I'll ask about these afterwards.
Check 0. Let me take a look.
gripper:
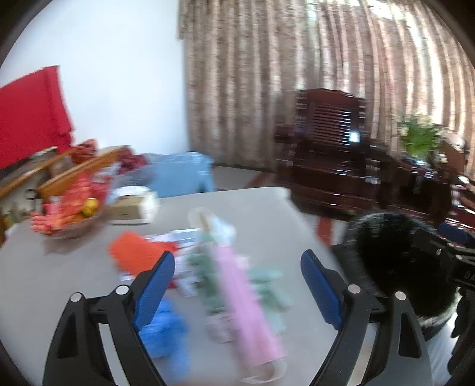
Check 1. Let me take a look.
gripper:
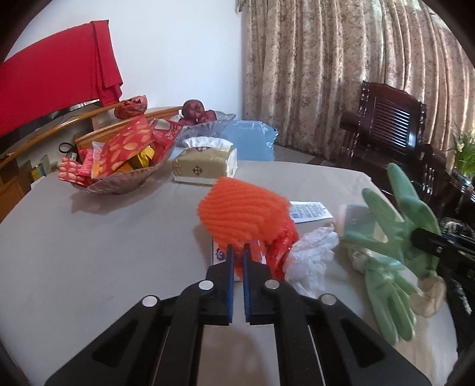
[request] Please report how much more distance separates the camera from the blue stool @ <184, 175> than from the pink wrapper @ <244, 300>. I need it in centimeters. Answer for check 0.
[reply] approximately 51.4 centimetres
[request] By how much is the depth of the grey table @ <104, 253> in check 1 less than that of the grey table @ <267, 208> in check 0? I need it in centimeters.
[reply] 25.4 centimetres
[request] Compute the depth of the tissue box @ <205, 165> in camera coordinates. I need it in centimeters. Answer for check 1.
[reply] approximately 32.9 centimetres
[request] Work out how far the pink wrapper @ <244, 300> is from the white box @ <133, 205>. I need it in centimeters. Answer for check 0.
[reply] approximately 34.3 centimetres
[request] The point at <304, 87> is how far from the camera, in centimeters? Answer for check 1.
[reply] approximately 161.1 centimetres
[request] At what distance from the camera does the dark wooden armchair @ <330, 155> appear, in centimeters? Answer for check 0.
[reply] approximately 150.7 centimetres
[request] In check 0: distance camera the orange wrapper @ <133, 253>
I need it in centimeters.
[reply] approximately 25.2 centimetres
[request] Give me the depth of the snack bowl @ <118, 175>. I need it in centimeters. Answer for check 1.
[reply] approximately 24.8 centimetres
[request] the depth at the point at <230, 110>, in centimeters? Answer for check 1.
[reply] approximately 220.6 centimetres
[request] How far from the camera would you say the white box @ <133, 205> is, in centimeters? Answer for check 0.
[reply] approximately 39.1 centimetres
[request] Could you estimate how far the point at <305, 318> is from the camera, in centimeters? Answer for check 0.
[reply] approximately 20.4 centimetres
